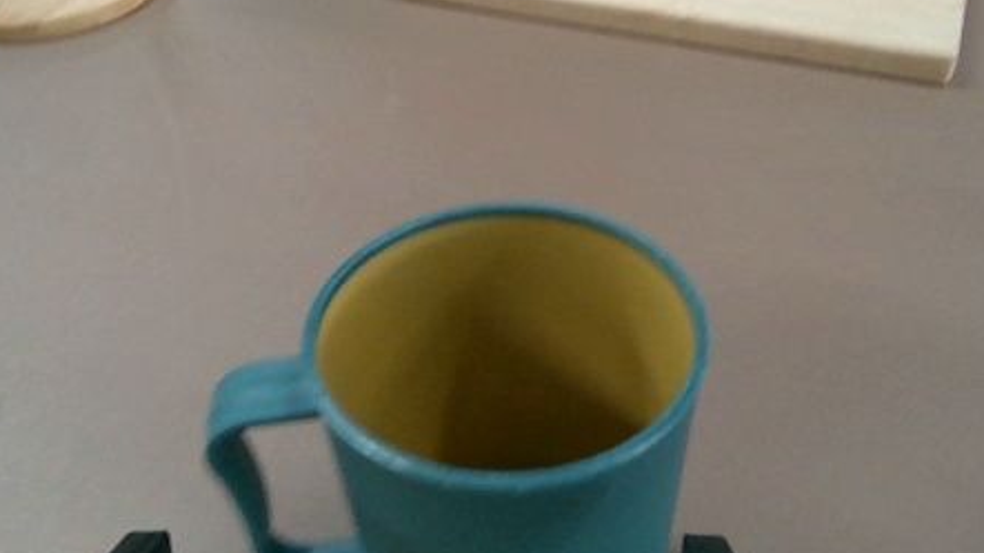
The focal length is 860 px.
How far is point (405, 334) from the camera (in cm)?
20.9
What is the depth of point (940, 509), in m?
0.25
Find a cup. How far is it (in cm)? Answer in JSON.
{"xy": [500, 365], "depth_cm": 22.7}
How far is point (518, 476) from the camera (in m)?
0.15
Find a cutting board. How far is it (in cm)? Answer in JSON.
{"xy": [880, 9], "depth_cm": 47.5}
